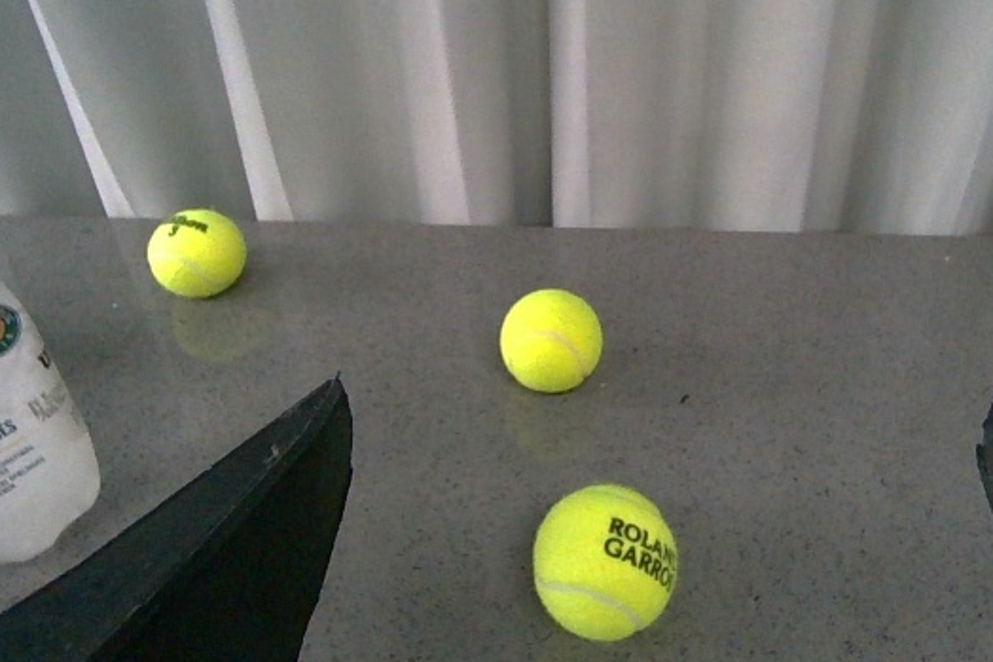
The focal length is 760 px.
To fit around the ball at x=605, y=560, the fingers should spread 6.7 cm.
The direct distance between the round logo at x=4, y=327 and the ball at x=605, y=560 works out to 27.9 cm.
The ball at x=605, y=560 has a depth from the camera of 33.1 cm.
The camera's distance to the round logo comes out to 32.2 cm.
